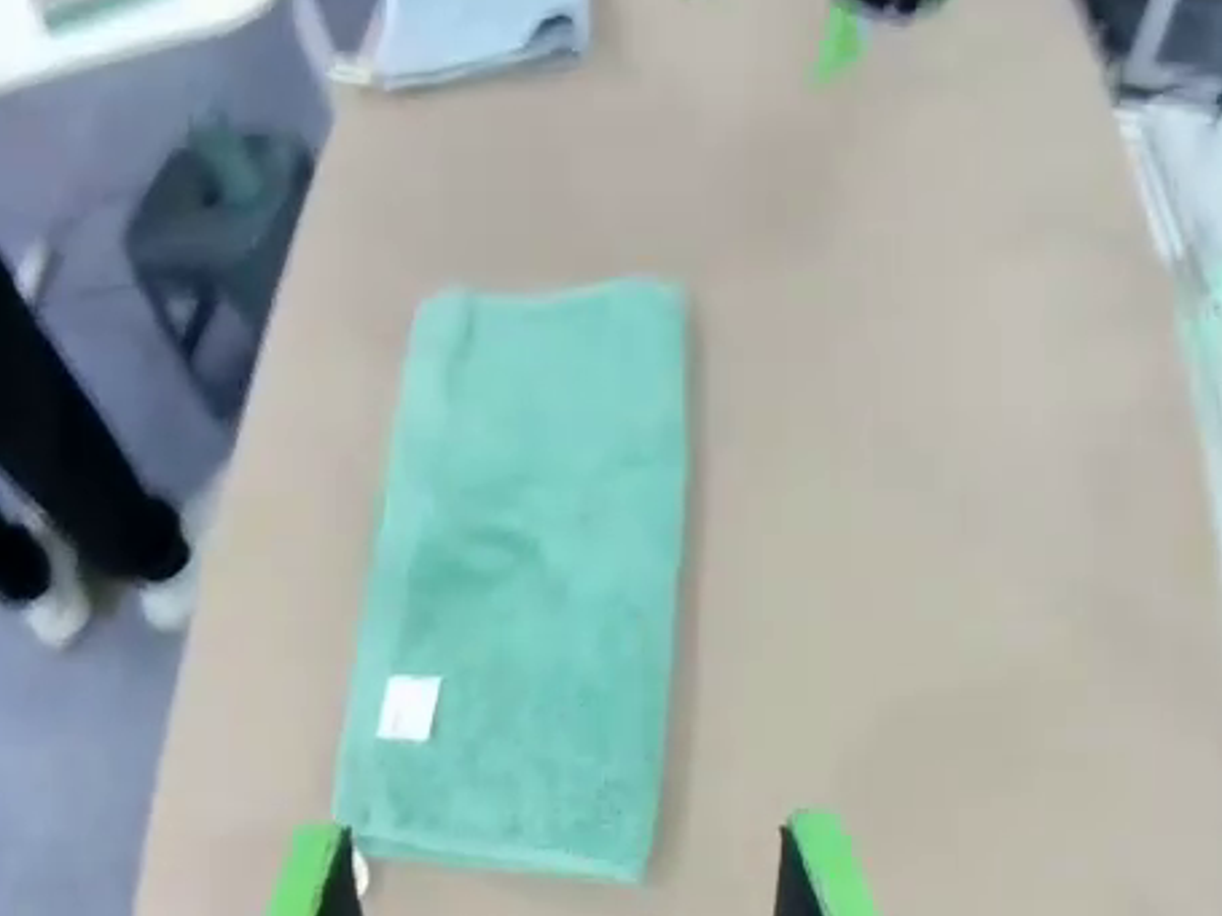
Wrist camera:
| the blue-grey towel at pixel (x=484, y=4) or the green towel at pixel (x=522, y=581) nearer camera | the green towel |
